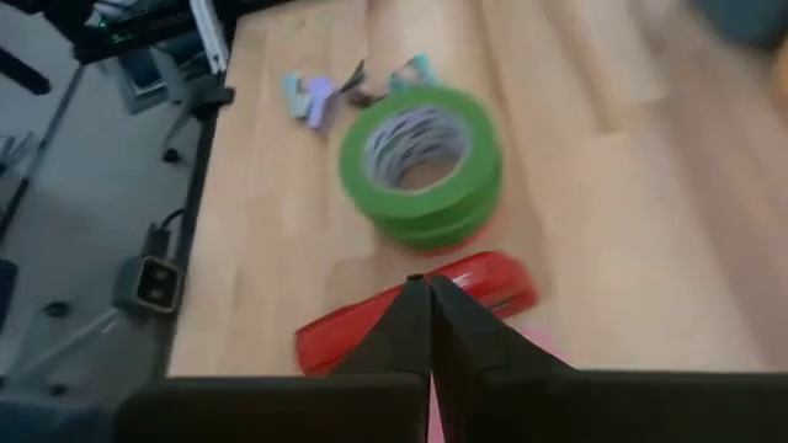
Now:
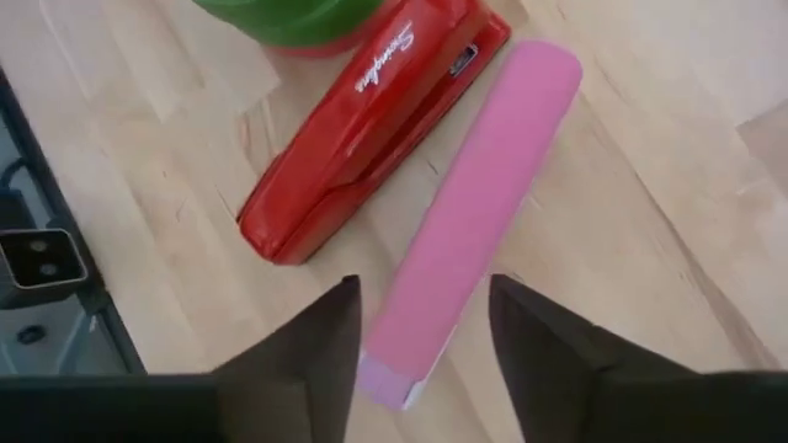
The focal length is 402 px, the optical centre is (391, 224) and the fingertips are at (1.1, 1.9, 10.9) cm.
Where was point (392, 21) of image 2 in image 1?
[460, 265]
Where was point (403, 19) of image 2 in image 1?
[467, 269]
